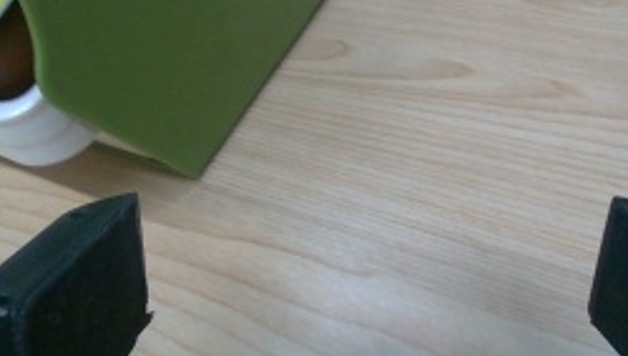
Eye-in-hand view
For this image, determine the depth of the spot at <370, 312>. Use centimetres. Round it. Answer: 15
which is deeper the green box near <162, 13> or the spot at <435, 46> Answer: spot at <435, 46>
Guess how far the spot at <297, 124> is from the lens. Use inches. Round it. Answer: 8
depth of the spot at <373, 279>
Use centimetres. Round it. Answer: 16
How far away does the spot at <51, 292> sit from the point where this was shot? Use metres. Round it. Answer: 0.07
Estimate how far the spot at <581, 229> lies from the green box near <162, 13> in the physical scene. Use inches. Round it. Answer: 5
